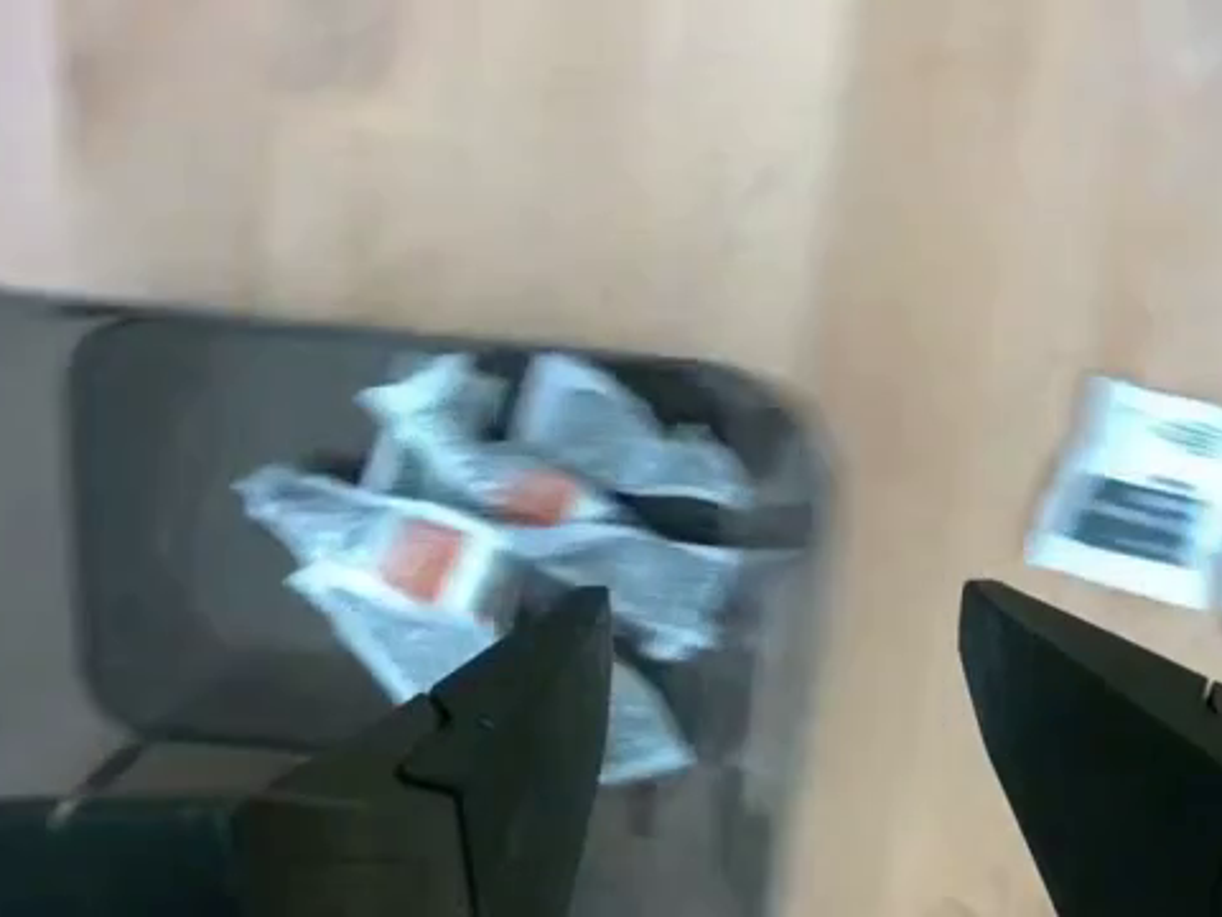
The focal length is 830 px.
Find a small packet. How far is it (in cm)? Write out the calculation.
Pixel: (665, 576)
Edge pixels: (543, 571), (722, 610)
Size in pixels = √((722 − 543)² + (610 − 571)²) = 183 px
Real size ≈ 4.8 cm
Distance from the camera = focal length × real size ÷ size in pixels = 830 × 4.8 ÷ 183 = 21.8 cm
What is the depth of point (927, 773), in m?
0.243
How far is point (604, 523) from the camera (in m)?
0.207
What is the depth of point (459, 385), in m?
0.196
